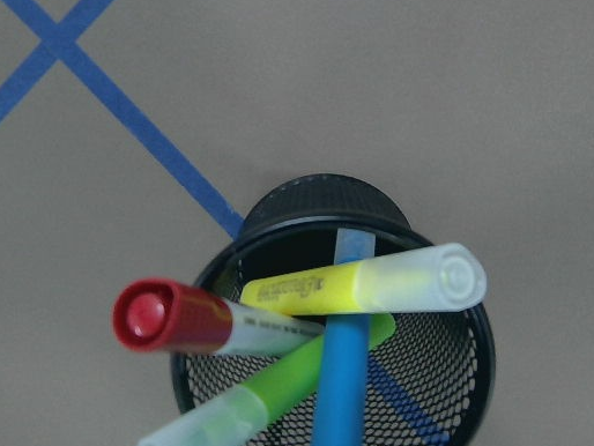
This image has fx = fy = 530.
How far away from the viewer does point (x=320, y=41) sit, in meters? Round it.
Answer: 0.22 meters.
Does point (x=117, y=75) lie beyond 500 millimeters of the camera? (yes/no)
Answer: No.
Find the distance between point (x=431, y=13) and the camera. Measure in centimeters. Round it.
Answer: 22 centimeters.
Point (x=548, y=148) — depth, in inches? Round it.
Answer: 9 inches.
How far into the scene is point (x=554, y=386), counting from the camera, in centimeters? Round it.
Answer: 25 centimeters.
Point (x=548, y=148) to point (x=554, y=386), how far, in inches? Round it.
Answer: 4 inches.
